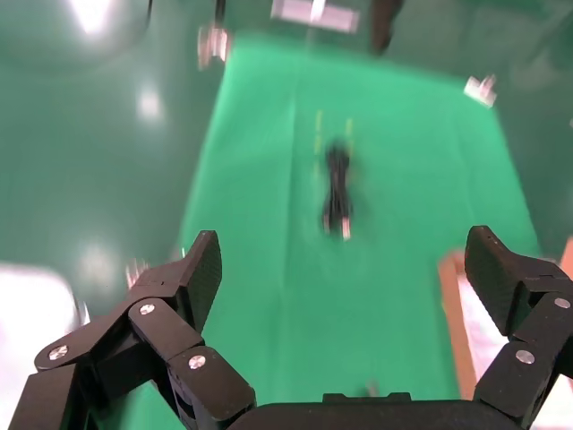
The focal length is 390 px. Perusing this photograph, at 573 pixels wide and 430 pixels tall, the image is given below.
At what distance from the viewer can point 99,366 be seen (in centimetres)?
9.2

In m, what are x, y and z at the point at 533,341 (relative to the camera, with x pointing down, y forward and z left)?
(0.028, 0.081, -0.054)

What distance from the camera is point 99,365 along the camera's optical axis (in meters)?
0.092

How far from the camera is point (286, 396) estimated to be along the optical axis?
44.2 cm

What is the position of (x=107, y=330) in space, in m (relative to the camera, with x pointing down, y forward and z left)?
(0.028, 0.097, 0.043)

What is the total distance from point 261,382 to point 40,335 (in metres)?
0.259

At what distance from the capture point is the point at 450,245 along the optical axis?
1.917ft

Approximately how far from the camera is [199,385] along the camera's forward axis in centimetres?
7.7

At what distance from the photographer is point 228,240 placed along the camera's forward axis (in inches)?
21.03

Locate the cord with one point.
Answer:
[337,184]

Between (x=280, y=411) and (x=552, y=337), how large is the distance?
0.063 meters

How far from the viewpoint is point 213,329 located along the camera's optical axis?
18.57 inches

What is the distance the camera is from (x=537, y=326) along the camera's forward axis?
0.086 metres

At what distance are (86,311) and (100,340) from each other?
446 millimetres
